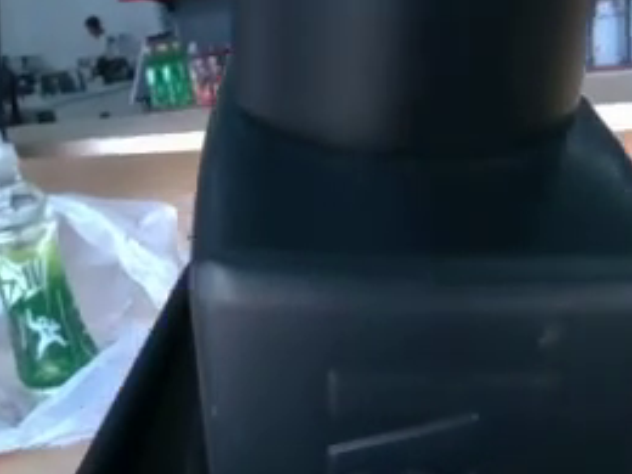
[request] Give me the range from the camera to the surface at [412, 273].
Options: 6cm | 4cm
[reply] 6cm
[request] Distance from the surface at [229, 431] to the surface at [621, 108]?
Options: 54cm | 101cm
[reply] 54cm
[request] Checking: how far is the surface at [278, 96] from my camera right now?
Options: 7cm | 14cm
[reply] 7cm
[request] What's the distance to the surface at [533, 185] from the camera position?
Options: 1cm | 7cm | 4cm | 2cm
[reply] 7cm
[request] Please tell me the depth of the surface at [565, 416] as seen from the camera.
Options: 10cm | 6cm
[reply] 6cm
